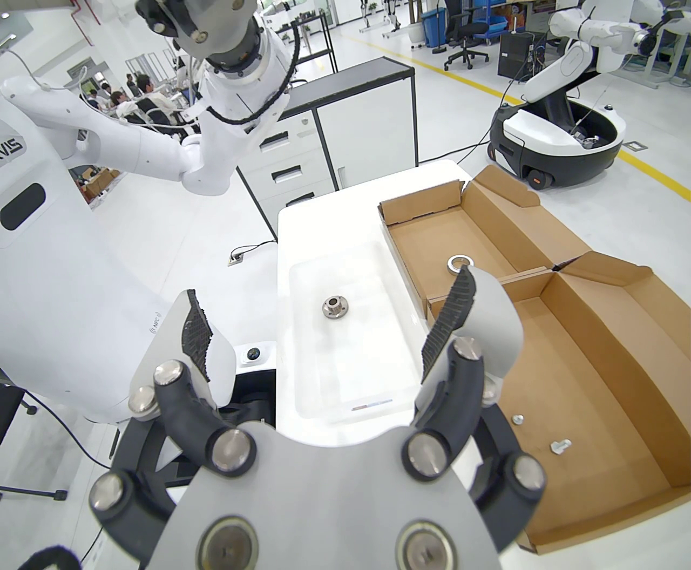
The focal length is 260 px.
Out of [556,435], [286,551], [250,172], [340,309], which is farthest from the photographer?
[250,172]

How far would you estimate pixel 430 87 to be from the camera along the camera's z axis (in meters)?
3.200

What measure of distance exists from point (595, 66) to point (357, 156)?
1.392 meters

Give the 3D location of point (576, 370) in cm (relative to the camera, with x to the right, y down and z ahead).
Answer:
(36.0, 14.4, 36.1)

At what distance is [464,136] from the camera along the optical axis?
7.307 ft

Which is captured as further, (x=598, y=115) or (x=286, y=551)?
(x=598, y=115)

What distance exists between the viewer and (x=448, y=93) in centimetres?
292.8

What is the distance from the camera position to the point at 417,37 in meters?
4.152

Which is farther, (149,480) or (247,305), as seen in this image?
(247,305)

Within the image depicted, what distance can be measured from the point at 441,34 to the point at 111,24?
5.835 metres

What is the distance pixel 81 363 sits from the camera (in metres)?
0.329

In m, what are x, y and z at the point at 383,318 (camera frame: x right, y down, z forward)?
(0.093, 0.087, 0.509)

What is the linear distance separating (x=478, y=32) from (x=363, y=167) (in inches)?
164.99

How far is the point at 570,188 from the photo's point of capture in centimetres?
155.1

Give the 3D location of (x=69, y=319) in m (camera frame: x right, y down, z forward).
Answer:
(-0.337, 0.057, 0.315)

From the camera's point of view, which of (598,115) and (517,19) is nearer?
(598,115)

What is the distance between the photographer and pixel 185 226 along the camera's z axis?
2.519 metres

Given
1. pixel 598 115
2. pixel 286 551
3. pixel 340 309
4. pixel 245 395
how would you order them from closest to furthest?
pixel 286 551
pixel 340 309
pixel 245 395
pixel 598 115

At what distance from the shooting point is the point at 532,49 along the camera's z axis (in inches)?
102.86

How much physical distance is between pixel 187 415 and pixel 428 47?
5721mm

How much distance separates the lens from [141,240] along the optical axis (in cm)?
261.5

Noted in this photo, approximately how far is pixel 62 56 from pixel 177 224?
16.939 ft

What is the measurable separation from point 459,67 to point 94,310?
15.658ft
